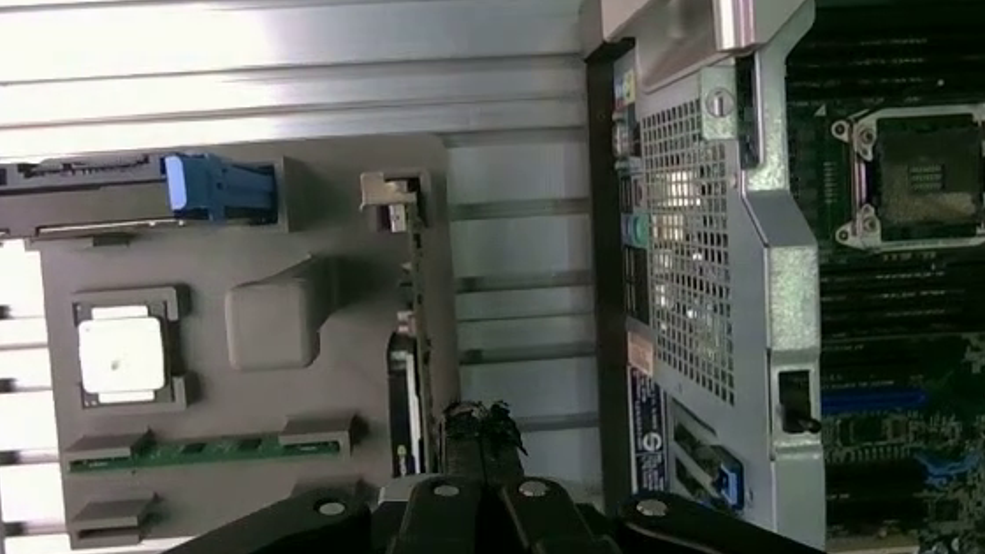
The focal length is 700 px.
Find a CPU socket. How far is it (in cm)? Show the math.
Pixel: (929, 162)
Opposite edges: (919, 108), (926, 247)
Size in pixels = √((926 - 919)² + (247 - 108)²) = 139 px
Physical size ≈ 7.4 cm
Depth = focal length · physical size / size in pixels = 700 · 7.4 / 139 = 37.3 cm
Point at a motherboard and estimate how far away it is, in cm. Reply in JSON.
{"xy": [897, 95], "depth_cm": 36.1}
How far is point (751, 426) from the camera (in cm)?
22.6
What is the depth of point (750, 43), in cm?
21.4
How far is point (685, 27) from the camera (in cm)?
26.8
